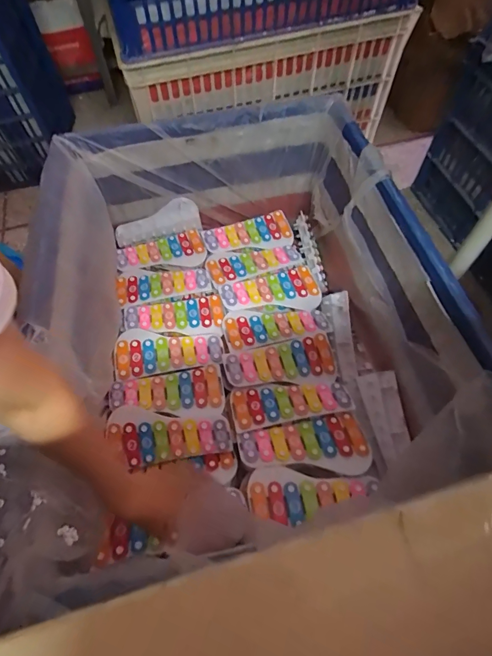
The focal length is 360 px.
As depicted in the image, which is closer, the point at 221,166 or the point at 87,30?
the point at 221,166

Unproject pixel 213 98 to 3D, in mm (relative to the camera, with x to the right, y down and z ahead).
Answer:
(-97, -656, 1024)

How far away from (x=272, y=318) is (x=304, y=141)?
0.412 metres

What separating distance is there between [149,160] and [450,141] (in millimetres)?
855

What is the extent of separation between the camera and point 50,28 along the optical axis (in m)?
1.432

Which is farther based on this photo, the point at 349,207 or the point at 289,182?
the point at 289,182

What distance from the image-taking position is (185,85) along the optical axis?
3.157 ft

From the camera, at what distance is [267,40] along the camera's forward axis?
3.027ft

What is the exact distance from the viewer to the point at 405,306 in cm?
63.6

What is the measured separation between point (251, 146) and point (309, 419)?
0.603 meters

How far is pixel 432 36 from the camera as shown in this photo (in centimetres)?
112.3

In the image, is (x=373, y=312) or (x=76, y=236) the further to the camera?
(x=373, y=312)

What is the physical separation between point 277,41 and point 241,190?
1.302ft

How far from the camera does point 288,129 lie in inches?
31.39

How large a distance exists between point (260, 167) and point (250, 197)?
0.309 feet

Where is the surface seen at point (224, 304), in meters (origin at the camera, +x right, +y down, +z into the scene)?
(-0.052, -0.056, 0.839)

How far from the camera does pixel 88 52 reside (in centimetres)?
145.9

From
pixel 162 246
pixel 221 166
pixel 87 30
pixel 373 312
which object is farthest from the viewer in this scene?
pixel 87 30

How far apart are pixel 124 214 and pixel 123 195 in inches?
2.05

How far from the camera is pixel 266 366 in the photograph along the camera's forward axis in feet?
2.473

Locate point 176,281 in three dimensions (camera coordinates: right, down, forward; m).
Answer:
(-0.172, -0.113, 0.872)

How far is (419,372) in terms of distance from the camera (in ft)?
2.049

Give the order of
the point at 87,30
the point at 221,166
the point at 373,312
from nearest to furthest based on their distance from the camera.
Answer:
the point at 373,312
the point at 221,166
the point at 87,30
